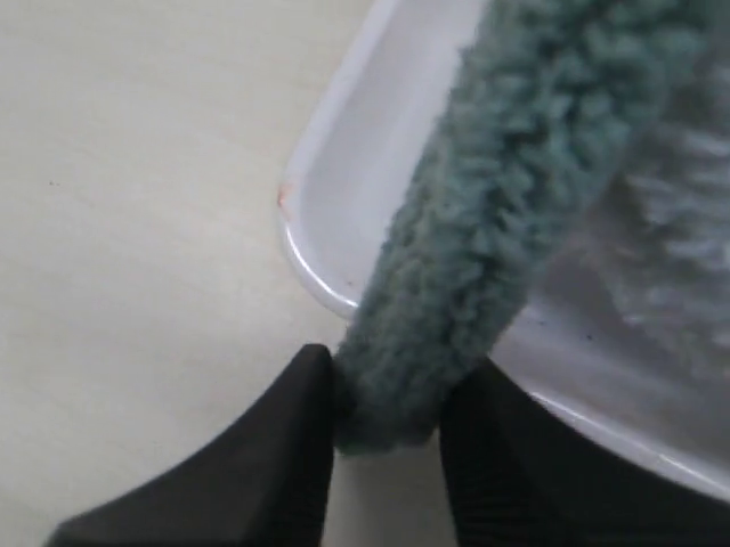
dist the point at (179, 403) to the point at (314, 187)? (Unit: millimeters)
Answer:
68 mm.
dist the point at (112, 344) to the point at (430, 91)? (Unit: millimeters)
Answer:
112 mm.
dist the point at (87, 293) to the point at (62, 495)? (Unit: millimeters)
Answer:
53 mm.
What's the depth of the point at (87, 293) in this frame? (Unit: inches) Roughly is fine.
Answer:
6 in.
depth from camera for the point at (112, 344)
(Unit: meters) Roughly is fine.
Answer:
0.15 m.
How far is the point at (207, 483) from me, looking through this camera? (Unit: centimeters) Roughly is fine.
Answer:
7 cm.
